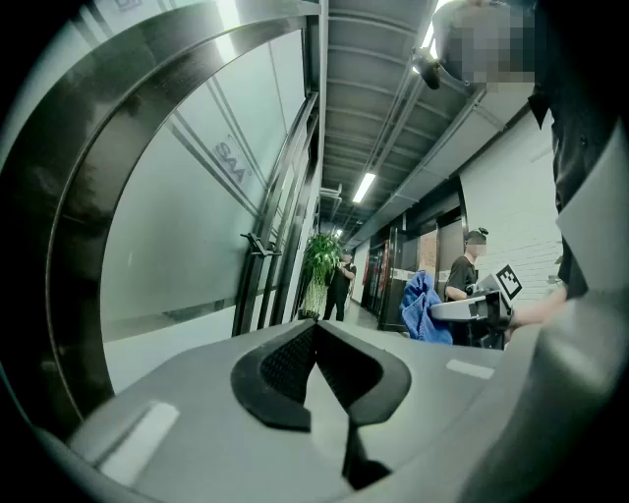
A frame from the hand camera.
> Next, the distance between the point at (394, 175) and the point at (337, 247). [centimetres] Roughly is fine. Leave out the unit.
212
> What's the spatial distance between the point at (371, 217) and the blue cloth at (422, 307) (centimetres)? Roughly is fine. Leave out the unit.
439
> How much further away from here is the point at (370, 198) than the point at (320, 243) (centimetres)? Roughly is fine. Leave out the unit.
158
